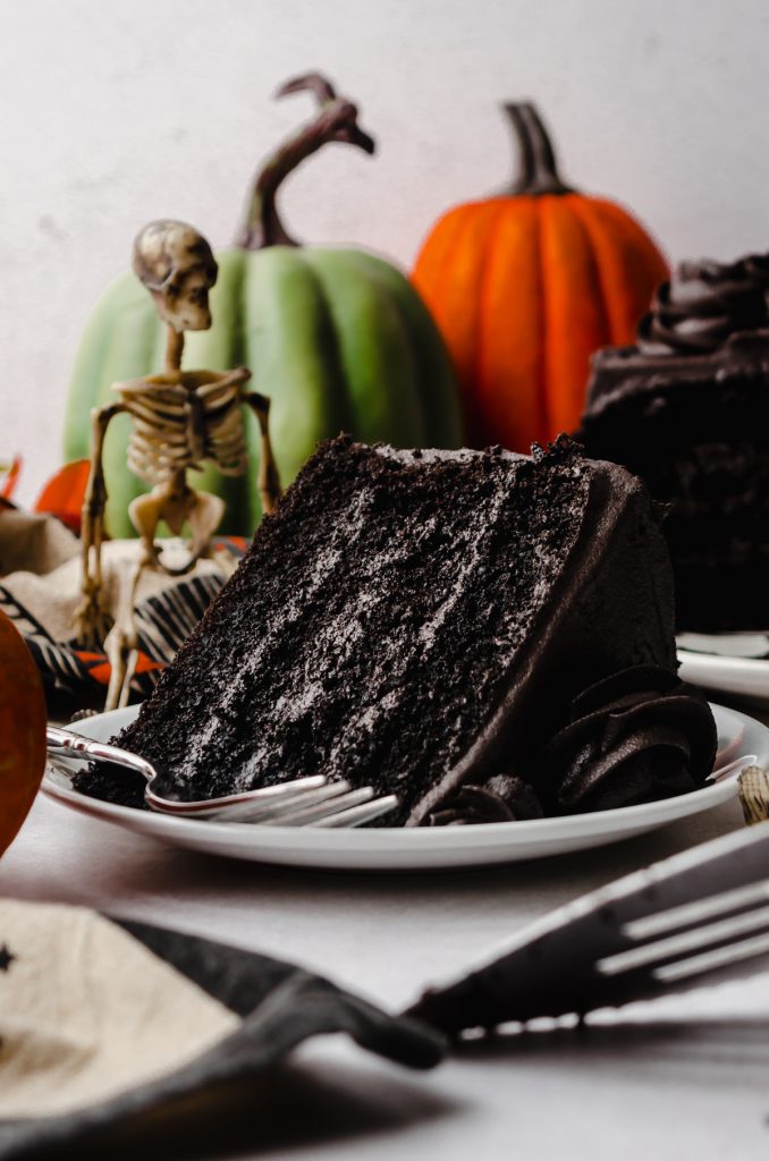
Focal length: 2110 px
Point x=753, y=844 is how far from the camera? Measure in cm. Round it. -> About 35 cm from the camera.
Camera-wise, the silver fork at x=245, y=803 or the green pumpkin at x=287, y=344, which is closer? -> The silver fork is in front.
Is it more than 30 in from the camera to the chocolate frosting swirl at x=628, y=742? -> No
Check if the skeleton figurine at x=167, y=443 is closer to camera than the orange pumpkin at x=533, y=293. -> Yes
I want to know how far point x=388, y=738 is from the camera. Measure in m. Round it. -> It's roughly 0.45 m from the lens.
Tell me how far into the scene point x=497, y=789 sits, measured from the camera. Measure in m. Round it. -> It's about 0.42 m away.
